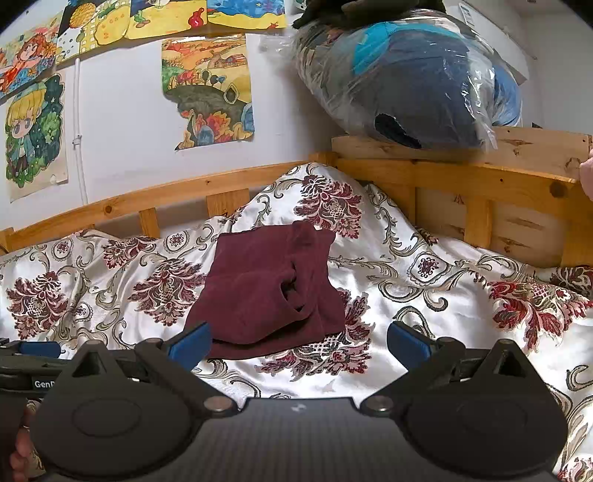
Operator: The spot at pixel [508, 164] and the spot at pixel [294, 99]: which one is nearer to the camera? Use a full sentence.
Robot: Of the spot at pixel [508, 164] and the spot at pixel [294, 99], the one in front from the camera's view is the spot at pixel [508, 164].
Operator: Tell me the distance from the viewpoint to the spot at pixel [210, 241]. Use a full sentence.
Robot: The depth at the spot at pixel [210, 241] is 619mm.
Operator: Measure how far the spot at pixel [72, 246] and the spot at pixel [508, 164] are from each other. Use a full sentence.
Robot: The distance separating the spot at pixel [72, 246] and the spot at pixel [508, 164] is roughly 937mm.
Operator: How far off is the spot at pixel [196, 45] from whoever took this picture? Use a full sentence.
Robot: In this image, the depth of the spot at pixel [196, 45] is roughly 597mm.
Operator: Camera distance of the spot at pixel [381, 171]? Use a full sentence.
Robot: From the viewpoint of this photo, the spot at pixel [381, 171] is 595mm away.
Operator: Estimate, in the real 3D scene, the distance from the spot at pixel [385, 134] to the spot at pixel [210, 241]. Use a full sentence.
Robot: The 3D distance between the spot at pixel [385, 134] and the spot at pixel [210, 241] comes to 445mm.
